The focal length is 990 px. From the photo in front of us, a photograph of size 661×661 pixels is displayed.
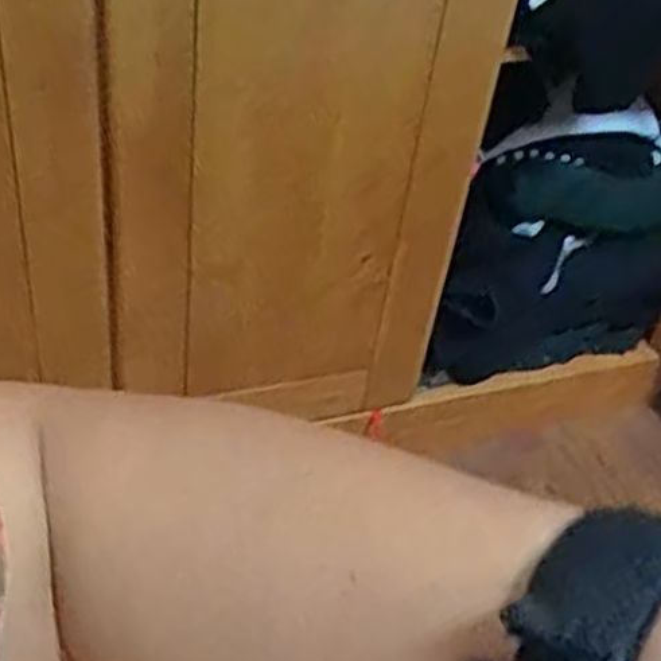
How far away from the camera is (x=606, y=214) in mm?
1257

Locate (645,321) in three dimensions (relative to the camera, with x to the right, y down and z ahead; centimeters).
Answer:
(41.4, -1.2, 135.1)

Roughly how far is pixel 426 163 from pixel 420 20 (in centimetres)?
14.3

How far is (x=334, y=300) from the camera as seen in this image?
3.550ft

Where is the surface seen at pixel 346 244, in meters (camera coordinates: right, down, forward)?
(0.016, -0.090, 1.041)

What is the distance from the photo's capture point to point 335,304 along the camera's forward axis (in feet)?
3.57

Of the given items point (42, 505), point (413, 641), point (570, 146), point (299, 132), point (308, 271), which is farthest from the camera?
point (570, 146)

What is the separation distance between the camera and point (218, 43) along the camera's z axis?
33.42 inches

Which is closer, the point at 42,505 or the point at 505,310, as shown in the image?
the point at 42,505

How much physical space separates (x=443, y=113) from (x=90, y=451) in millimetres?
796

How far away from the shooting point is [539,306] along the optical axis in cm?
129.3

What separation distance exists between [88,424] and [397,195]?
804 mm

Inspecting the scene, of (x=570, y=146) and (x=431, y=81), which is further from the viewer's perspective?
(x=570, y=146)

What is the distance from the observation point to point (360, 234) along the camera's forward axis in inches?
40.88

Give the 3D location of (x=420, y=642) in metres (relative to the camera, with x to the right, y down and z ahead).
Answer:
(0.017, 0.061, 0.196)

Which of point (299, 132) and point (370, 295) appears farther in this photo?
point (370, 295)

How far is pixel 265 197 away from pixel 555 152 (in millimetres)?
406

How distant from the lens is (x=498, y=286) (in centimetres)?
126.1

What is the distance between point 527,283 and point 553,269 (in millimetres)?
36

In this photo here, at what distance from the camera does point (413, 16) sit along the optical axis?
93.5 centimetres

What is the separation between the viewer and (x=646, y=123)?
1.25 m

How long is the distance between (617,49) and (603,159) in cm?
18.5

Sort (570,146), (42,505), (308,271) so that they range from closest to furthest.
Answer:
(42,505), (308,271), (570,146)
